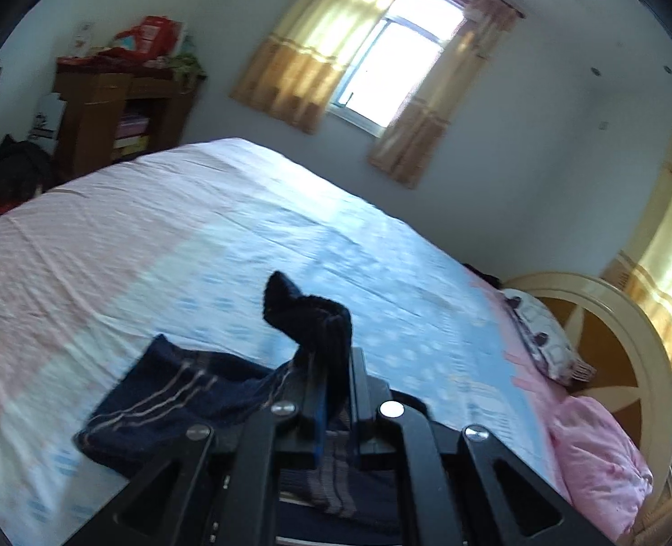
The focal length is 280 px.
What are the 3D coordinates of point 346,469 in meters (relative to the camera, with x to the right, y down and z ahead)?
(0.012, 0.226, 0.261)

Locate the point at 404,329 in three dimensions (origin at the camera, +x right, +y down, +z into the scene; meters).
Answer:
(0.153, 0.126, 0.590)

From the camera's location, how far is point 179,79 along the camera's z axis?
1324mm

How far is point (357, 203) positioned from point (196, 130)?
1.60 meters

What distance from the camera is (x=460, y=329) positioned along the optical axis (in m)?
0.73

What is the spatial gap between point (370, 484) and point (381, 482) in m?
0.02

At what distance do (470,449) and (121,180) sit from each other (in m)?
0.70

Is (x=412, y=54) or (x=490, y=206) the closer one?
(x=412, y=54)

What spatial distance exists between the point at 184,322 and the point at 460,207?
2086 millimetres

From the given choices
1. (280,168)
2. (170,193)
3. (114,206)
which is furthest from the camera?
(280,168)

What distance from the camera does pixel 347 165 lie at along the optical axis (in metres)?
1.91

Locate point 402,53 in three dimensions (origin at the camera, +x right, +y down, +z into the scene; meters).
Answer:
(0.481, -1.615, 1.510)

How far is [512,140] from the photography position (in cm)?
164.2

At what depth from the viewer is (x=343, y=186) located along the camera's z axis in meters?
1.98

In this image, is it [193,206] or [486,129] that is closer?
[193,206]

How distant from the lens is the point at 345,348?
11.4 cm

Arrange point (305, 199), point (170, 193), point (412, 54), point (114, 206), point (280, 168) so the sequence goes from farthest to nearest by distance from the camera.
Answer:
point (412, 54) > point (280, 168) > point (305, 199) > point (170, 193) > point (114, 206)

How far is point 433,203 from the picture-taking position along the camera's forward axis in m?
1.97

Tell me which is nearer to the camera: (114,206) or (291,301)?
(291,301)

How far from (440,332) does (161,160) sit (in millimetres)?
901

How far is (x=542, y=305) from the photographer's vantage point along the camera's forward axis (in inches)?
41.80

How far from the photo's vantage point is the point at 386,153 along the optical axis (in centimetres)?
177.0

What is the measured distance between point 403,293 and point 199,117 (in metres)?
2.08
